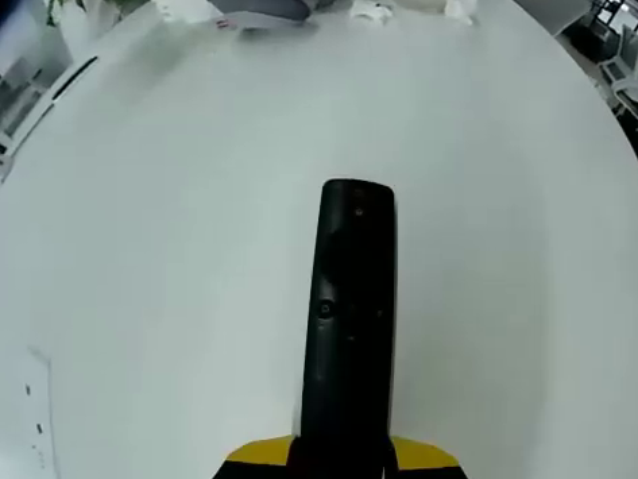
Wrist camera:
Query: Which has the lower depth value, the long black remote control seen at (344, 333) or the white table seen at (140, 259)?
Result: long black remote control
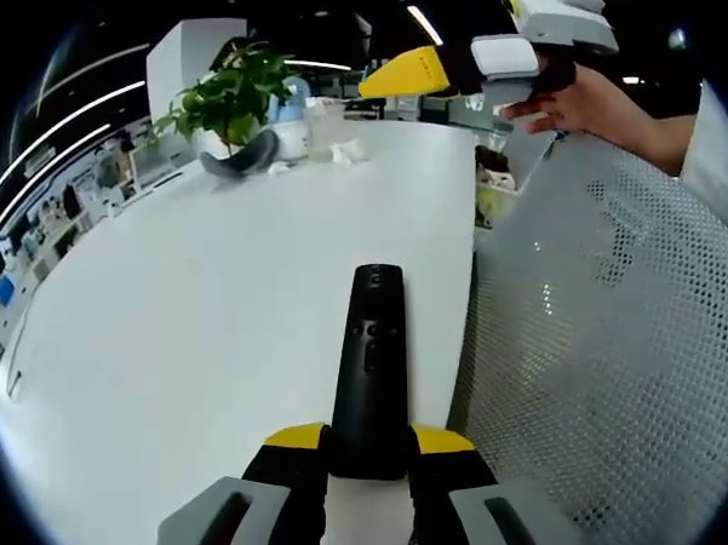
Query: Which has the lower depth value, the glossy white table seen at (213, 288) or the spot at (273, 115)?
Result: glossy white table seen at (213, 288)
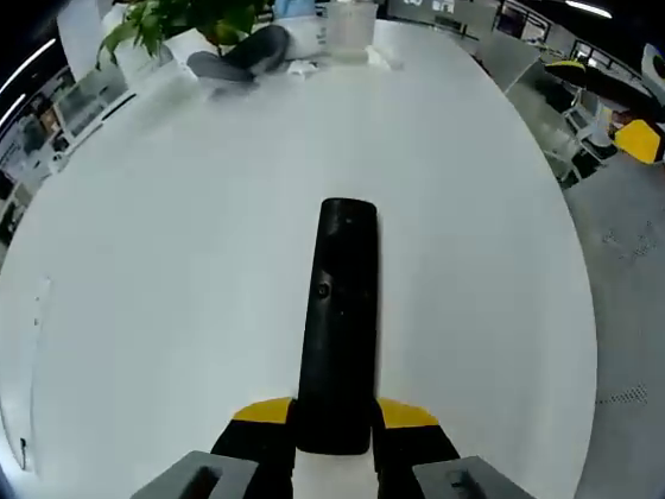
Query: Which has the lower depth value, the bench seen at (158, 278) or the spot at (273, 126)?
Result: bench seen at (158, 278)
